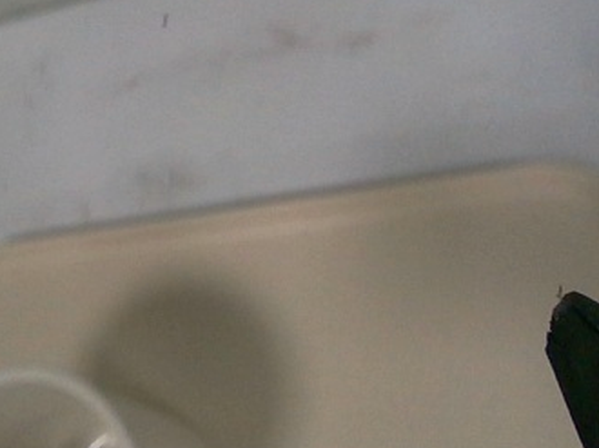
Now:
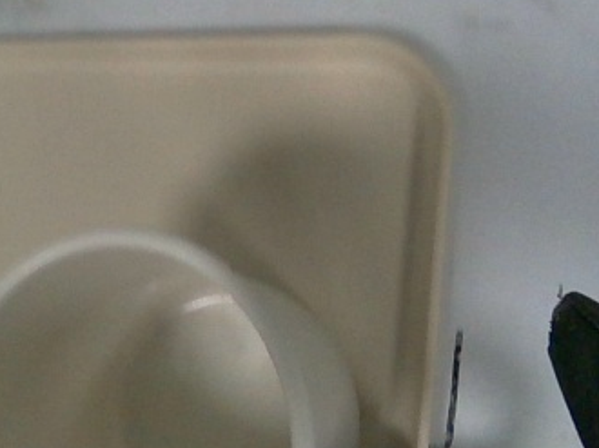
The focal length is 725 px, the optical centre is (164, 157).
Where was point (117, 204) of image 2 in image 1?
[319, 360]
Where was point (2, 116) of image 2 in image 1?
[173, 292]
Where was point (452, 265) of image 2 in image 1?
out of view
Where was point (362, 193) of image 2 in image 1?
hidden
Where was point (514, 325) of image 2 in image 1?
out of view
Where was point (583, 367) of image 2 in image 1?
on the gripper
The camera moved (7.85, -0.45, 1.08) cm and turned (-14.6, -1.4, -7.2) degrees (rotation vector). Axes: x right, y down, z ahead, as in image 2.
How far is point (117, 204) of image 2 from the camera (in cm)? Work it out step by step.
In image 1: (319, 360)
Lens distortion: small
Without the rotation = (319, 360) rotated by (14.6, 1.4, 7.2) degrees = (317, 189)
Parallax in x = 317 − 117 = 200 px
Pixels from centre = 317 − 164 = 153 px
Depth = (focal length × move right − pixels from centre × move ahead) / parallax = (725 × 7.85 − 153 × 1.08) / 200 = (5691.25 − 165.24) / 200 = 5526.01 / 200 = 27.6 cm
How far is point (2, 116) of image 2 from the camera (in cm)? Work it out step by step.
In image 1: (173, 292)
Lens distortion: small
Without the rotation = (173, 292) rotated by (14.6, 1.4, 7.2) degrees = (185, 107)
Parallax in x = 185 − 2 = 183 px
Pixels from centre = 185 − 164 = 21 px
Depth = (focal length × move right − pixels from centre × move ahead) / parallax = (725 × 7.85 − 21 × 1.08) / 183 = (5691.25 − 22.68) / 183 = 5668.57 / 183 = 31.0 cm
